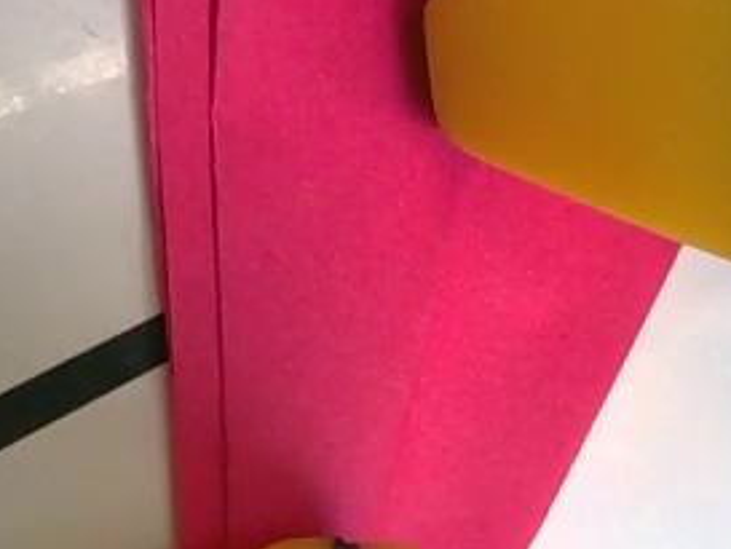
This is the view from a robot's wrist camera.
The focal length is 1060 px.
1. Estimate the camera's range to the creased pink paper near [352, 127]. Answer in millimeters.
around 95 millimetres
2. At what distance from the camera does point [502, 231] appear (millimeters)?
around 107 millimetres
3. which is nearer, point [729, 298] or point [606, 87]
point [606, 87]
